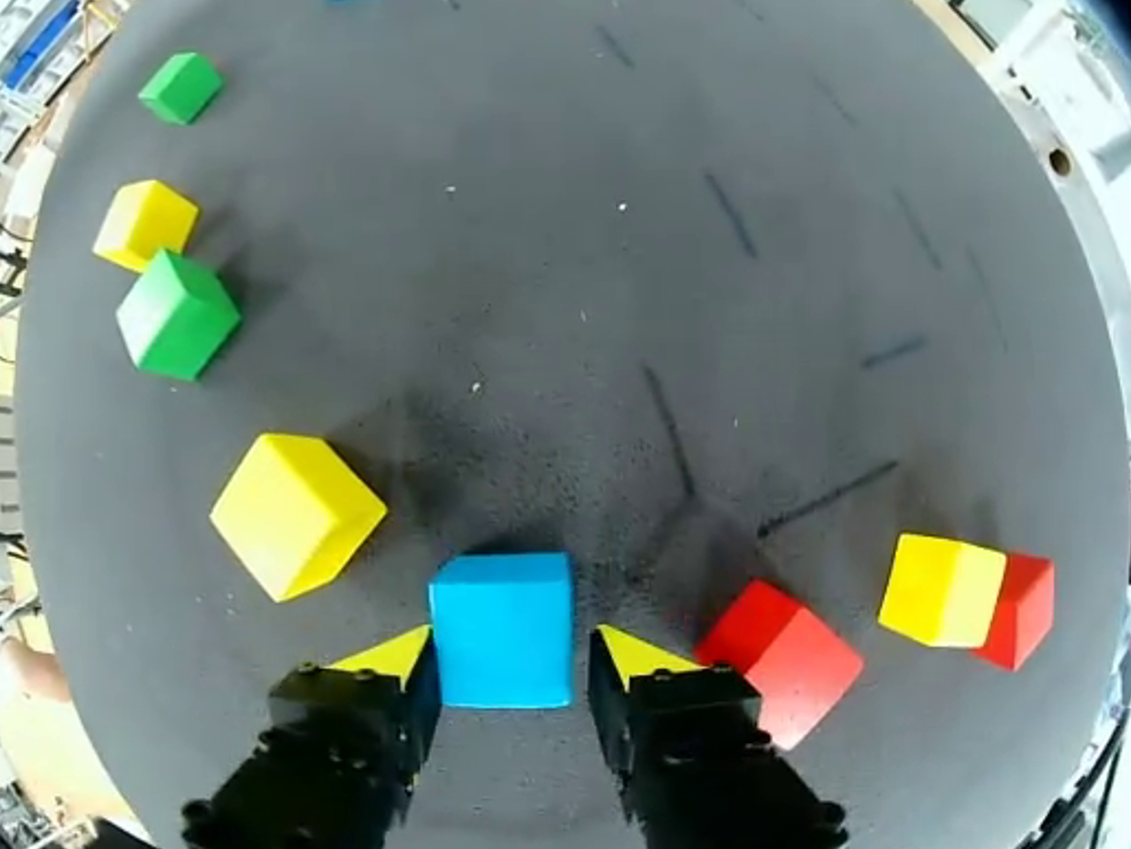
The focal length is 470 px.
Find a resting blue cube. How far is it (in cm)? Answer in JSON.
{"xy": [500, 605], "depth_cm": 9.0}
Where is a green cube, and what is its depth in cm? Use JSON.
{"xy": [177, 315], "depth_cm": 10.4}
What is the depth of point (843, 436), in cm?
11.4
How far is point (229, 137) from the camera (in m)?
0.136
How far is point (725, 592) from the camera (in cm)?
11.7
